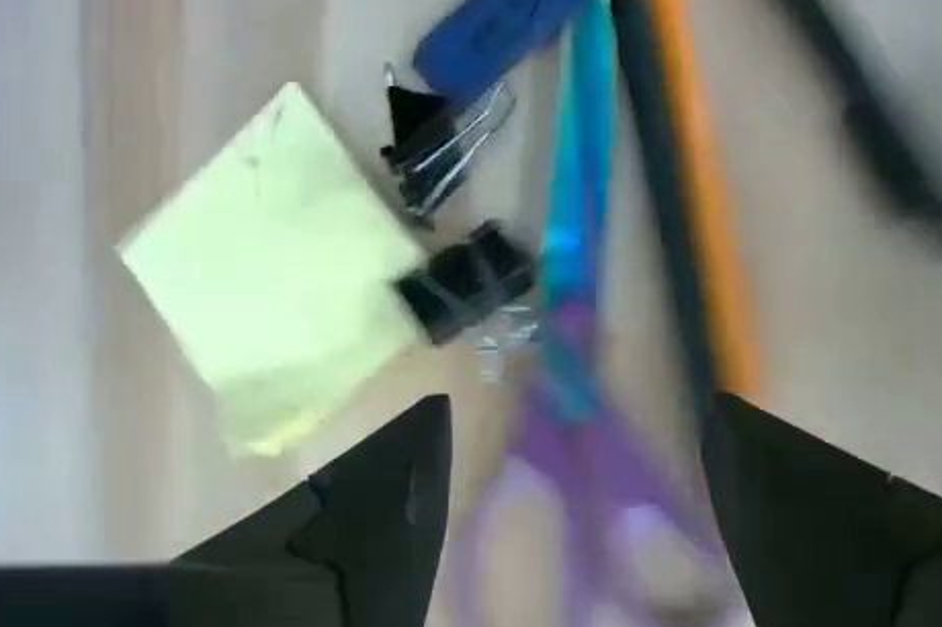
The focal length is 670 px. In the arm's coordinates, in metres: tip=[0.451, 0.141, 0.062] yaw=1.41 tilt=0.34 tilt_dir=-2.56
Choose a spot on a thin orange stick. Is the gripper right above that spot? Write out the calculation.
Thin orange stick: pixel (697, 195)
Spot straight below the gripper: (631, 357)
Error right in the image ≈ 0.017 m
Error up in the image ≈ 0.044 m
Image right, in the arm's axes = (cos(yaw), sin(yaw)) = (cos(1.41), sin(1.41)) = (0.160, 0.987)
Image up, in the arm's axes = (-sin(yaw), cos(yaw)) = (-0.987, 0.160)
Move = error right · image right + error up · image up = 0.017 · (0.160, 0.987) + 0.044 · (-0.987, 0.160) = (-0.041, 0.024) m
New position = tip + move = (0.451, 0.141) + (-0.041, 0.024) = (0.410, 0.165) m
Distance to move = √((-0.041)² + 0.024²) = 0.048 m
Lined up (within 0.02 m)? 0.048 ≥ 0.02, so no
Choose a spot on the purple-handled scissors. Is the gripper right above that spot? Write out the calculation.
Purple-handled scissors: pixel (572, 394)
Spot straight below the gripper: (631, 357)
Error right in the image ≈ -0.015 m
Error up in the image ≈ -0.011 m
Image right, in the arm's axes = (cos(yaw), sin(yaw)) = (cos(1.41), sin(1.41)) = (0.160, 0.987)
Image up, in the arm's axes = (-sin(yaw), cos(yaw)) = (-0.987, 0.160)
Move = error right · image right + error up · image up = -0.015 · (0.160, 0.987) + (-0.011) · (-0.987, 0.160) = (0.008, -0.017) m
New position = tip + move = (0.451, 0.141) + (0.008, -0.017) = (0.459, 0.124) m
Distance to move = √(0.008² + (-0.017)²) = 0.019 m
Lined up (within 0.02 m)? 0.019 < 0.02, so yes
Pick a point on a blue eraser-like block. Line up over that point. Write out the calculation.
Blue eraser-like block: pixel (498, 11)
Spot straight below the gripper: (631, 357)
Error right in the image ≈ -0.032 m
Error up in the image ≈ 0.089 m
Image right, in the arm's axes = (cos(yaw), sin(yaw)) = (cos(1.41), sin(1.41)) = (0.160, 0.987)
Image up, in the arm's axes = (-sin(yaw), cos(yaw)) = (-0.987, 0.160)
Move = error right · image right + error up · image up = -0.032 · (0.160, 0.987) + 0.089 · (-0.987, 0.160) = (-0.093, -0.017) m
New position = tip + move = (0.451, 0.141) + (-0.093, -0.017) = (0.358, 0.124) m
Distance to move = √((-0.093)² + (-0.017)²) = 0.095 m
Lined up to begin with (within 0.02 m)? 0.095 ≥ 0.02, so no
